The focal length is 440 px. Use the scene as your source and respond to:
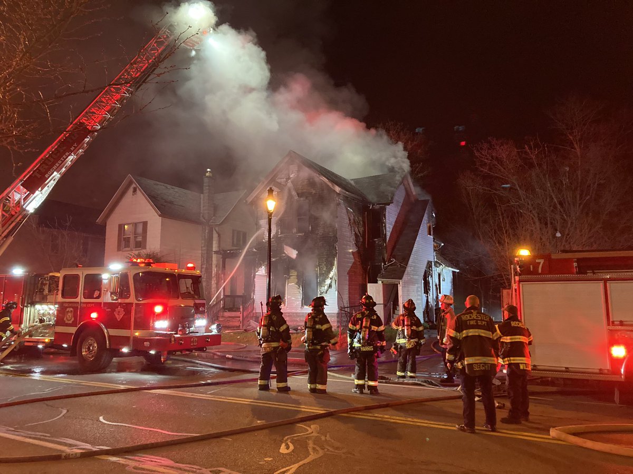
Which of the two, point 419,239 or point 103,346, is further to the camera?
point 419,239

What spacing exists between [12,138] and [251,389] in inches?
211

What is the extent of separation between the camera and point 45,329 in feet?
37.0

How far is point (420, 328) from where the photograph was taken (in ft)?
30.2

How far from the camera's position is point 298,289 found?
18.7 meters

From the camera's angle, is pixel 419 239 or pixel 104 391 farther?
pixel 419 239

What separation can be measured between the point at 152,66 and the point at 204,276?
718 inches

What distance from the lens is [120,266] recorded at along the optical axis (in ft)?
33.6

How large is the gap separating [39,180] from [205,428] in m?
10.6

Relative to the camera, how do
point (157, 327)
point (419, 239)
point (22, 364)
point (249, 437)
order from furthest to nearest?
point (419, 239) > point (22, 364) > point (157, 327) > point (249, 437)

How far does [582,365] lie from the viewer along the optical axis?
7.36m

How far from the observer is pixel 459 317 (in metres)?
5.70

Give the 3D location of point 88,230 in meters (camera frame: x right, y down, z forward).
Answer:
(-17.08, -0.49, 33.19)

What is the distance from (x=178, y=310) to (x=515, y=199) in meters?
16.1

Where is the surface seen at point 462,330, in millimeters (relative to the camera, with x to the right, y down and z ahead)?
(1841, 1182, 5594)

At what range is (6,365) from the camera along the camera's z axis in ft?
36.6

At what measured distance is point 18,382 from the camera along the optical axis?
8719 millimetres

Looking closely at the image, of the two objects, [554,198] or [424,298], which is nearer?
[554,198]

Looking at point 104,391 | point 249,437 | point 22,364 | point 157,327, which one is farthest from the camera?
point 22,364

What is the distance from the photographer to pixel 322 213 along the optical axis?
1869 cm

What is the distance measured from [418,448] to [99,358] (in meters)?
8.00

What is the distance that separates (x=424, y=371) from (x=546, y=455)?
642 cm

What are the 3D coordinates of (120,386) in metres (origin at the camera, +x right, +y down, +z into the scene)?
(-3.60, 2.75, 8.12)
